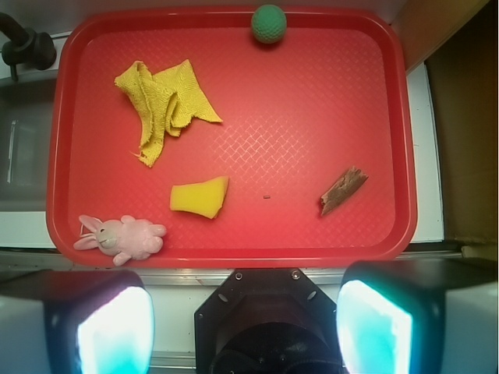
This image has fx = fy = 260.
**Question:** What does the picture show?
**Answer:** A gripper faces a red tray holding a green ball, a yellow cloth, a yellow sponge-like piece, a pink stuffed rabbit and a brown piece of wood or bark.

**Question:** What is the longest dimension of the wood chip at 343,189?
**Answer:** 6.1 centimetres

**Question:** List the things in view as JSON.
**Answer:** ["tray", "ball", "cloth", "sponge-like piece", "stuffed rabbit", "piece of wood or bark", "gripper"]

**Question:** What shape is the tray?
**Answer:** Rectangular with rounded corners

